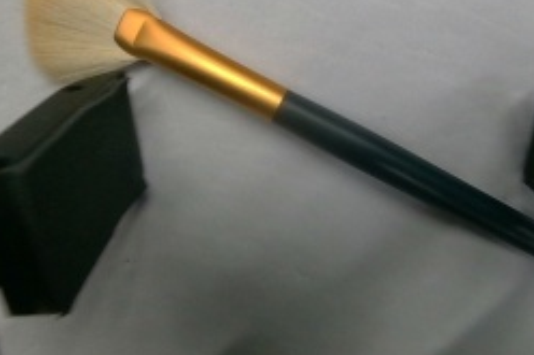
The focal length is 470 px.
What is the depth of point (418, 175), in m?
0.096
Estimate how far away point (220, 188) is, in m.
0.099
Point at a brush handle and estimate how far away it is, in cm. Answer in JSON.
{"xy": [328, 130], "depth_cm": 9.5}
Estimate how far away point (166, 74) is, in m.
0.098
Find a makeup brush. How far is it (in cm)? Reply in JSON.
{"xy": [97, 29], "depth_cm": 9.6}
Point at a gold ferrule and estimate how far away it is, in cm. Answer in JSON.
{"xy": [151, 39], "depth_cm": 9.4}
